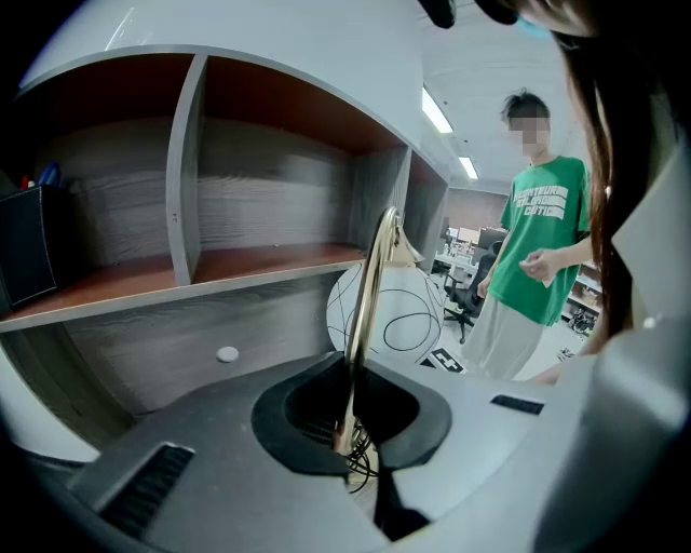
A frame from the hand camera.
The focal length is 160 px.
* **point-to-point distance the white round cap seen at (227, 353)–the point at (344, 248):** 32.7cm
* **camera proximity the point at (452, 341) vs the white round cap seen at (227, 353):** The white round cap seen at (227, 353)
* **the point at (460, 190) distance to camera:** 378.8cm
